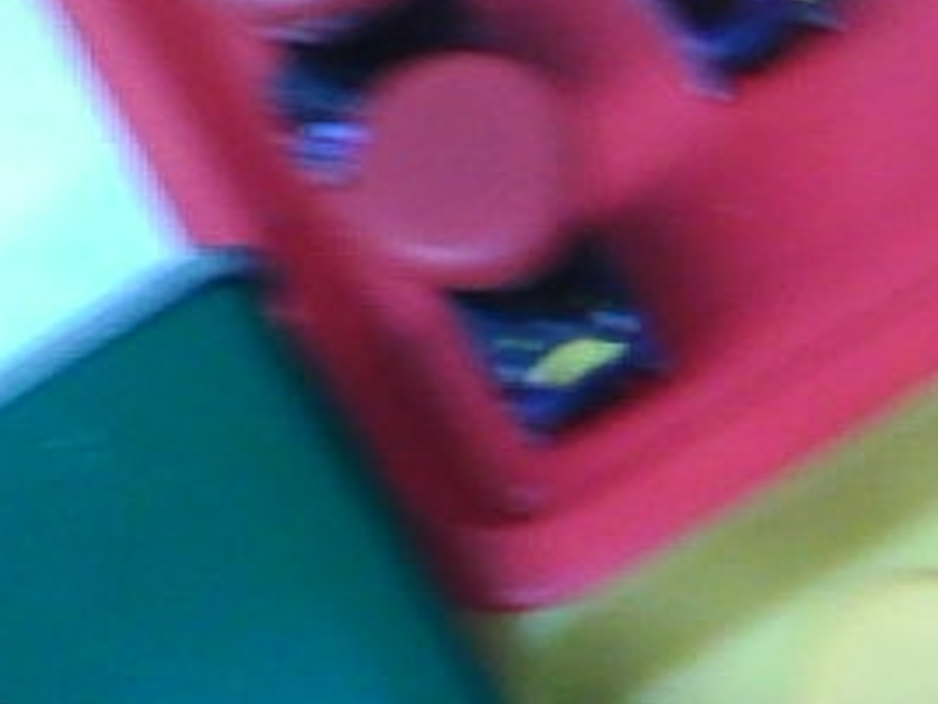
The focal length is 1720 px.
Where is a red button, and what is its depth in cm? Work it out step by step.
Position in the image: (463, 183)
Edges: (456, 54), (456, 288)
Apparent size = 288 - 54 = 234 px
True size ≈ 3.7 cm
Distance from the camera = focal length * true size / apparent size = 1720 * 3.7 / 234 = 27.2 cm
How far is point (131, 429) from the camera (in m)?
0.260
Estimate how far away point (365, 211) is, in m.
0.258
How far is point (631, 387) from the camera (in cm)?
31.0
